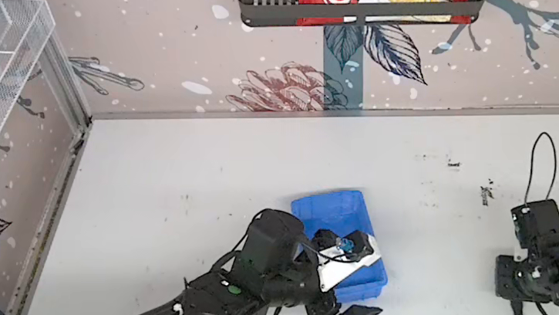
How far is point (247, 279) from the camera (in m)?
0.680
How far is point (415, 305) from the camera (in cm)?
94.6
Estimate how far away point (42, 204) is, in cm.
113.9
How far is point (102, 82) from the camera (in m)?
1.211
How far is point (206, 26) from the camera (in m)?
1.110
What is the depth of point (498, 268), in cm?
87.6
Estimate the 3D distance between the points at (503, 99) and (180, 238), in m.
0.763
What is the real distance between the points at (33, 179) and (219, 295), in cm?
69.1
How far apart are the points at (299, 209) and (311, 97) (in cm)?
32.2
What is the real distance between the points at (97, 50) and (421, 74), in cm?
67.9
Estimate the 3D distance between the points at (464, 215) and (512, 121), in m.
0.307
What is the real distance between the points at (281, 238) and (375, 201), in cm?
45.4
